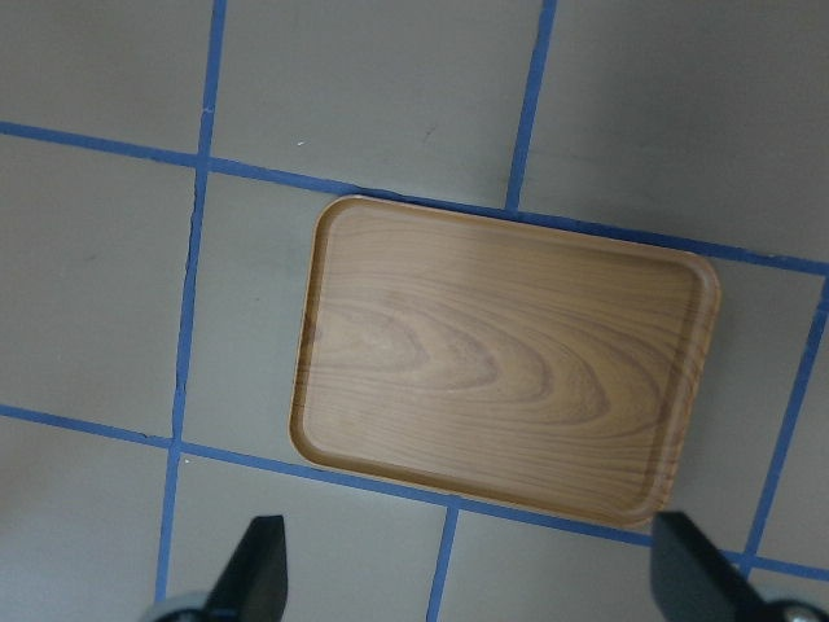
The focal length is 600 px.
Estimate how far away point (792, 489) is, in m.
0.472
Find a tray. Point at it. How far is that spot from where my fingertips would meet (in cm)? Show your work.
Where the fingertips would meet: at (464, 528), depth ~ 16.0 cm
Tray: at (490, 359), depth ~ 47.2 cm
Ahead = object depth - fingertip depth = 47.2 - 16.0 = 31.2 cm
Right of the fingertips ~ 4.3 cm
Down from the fingertips ~ -1.9 cm
Distance = sqrt(ahead**2 + right**2 + down**2) = sqrt(31.2**2 + 4.3**2 + (-1.9)**2) = 31.6 cm
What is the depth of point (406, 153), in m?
0.453
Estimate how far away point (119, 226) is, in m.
0.483
